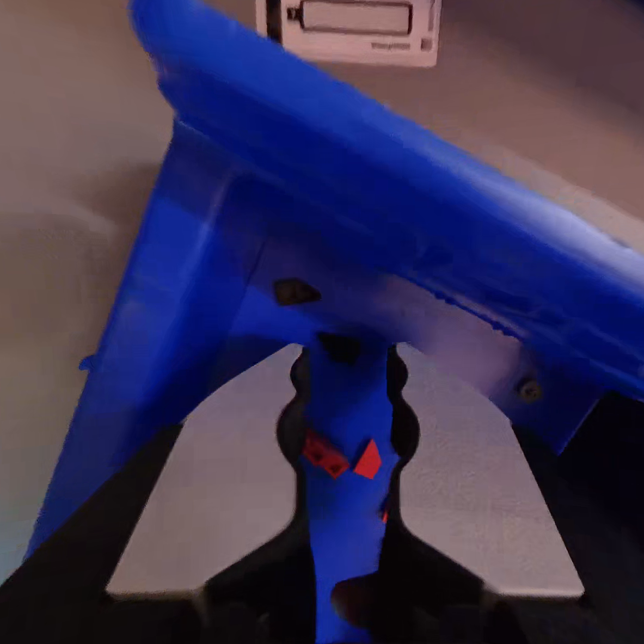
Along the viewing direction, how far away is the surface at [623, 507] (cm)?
11.5 centimeters
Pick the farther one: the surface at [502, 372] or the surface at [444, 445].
the surface at [502, 372]
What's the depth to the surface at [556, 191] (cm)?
14.3 centimeters
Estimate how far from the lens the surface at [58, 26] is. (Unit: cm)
14.5 centimeters
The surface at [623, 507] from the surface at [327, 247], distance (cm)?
12.0 centimeters
